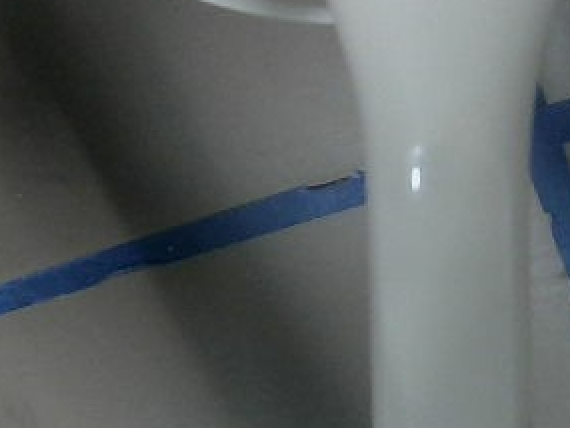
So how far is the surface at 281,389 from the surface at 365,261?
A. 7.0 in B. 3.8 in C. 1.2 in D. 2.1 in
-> D
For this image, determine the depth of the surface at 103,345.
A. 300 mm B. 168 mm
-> A
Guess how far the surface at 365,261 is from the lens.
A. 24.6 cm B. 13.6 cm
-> A
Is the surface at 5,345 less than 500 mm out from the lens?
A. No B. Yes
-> B
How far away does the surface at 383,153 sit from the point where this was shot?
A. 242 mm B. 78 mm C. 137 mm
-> C
